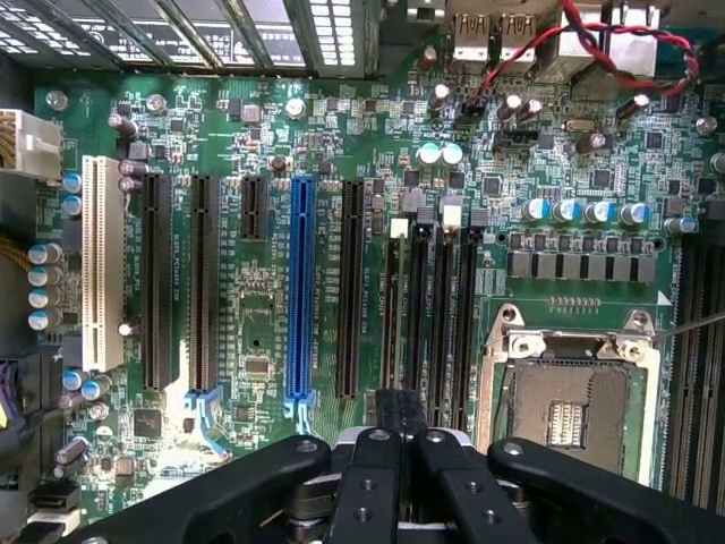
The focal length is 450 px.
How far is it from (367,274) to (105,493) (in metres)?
0.151

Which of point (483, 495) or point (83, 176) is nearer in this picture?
point (483, 495)

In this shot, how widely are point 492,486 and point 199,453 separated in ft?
0.490

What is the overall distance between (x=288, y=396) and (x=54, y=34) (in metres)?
0.157

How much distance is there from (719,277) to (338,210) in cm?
16.2

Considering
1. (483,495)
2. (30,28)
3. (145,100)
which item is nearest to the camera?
(483,495)

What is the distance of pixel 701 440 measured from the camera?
18.9 cm

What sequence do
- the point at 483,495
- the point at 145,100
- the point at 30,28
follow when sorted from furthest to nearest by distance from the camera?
the point at 145,100 → the point at 30,28 → the point at 483,495

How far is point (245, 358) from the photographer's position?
0.192m

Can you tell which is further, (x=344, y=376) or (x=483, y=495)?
(x=344, y=376)

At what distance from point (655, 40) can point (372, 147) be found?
107mm

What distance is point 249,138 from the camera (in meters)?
0.186

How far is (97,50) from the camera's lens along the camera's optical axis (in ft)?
0.547

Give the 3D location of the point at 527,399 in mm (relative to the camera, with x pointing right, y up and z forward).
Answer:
(71, -52, 191)

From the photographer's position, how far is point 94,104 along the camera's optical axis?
7.24 inches

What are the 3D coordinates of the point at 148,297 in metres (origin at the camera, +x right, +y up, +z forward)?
(-0.087, -0.008, 0.181)

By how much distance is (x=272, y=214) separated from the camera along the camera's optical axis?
7.38 inches

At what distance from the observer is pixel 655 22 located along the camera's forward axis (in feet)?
0.501

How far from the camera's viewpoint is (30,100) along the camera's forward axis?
0.184 metres

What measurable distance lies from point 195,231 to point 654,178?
192 millimetres

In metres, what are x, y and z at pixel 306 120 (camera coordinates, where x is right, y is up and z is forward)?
(-0.023, 0.065, 0.185)

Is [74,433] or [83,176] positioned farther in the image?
[74,433]

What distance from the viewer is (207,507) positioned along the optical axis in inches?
3.14
